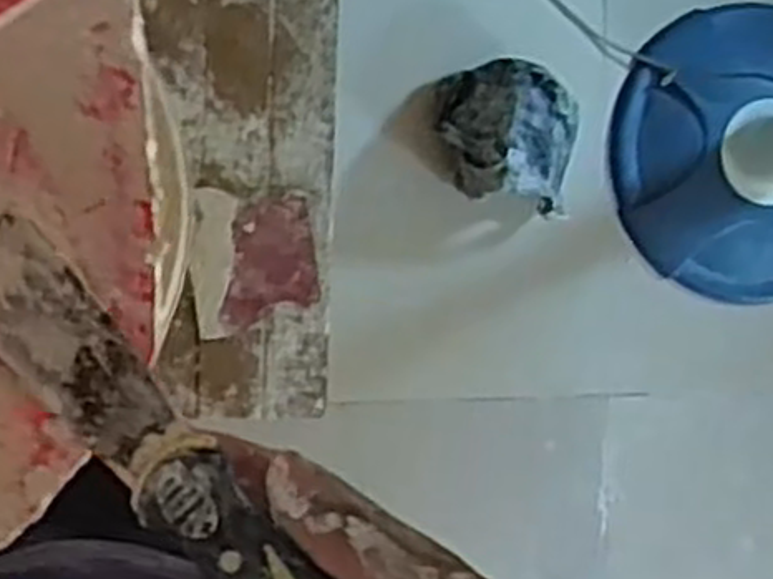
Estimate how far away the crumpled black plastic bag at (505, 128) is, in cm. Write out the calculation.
Endpoints: (539, 64), (539, 214)
Actual span ~ 18.4 cm
Span in pixels = 214 - 64 = 150 px
Focal length ~ 1180 px
Depth = focal length * actual span / span in pixels = 1180 * 18.4 / 150 = 144.7 cm
